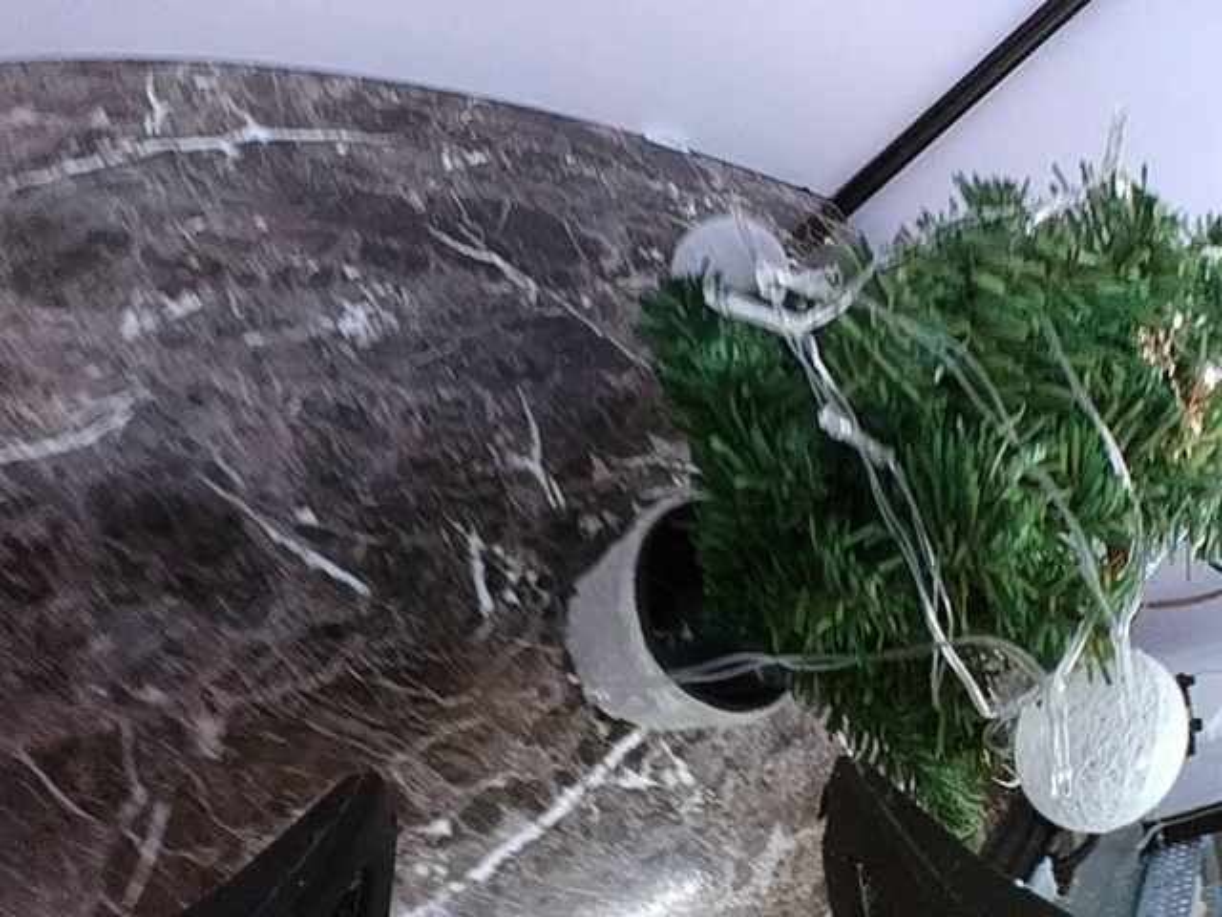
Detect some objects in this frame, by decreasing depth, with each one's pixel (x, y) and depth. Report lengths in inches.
green artificial garland: [795, 549], 6.7 in
white cable: [837, 417], 5.4 in

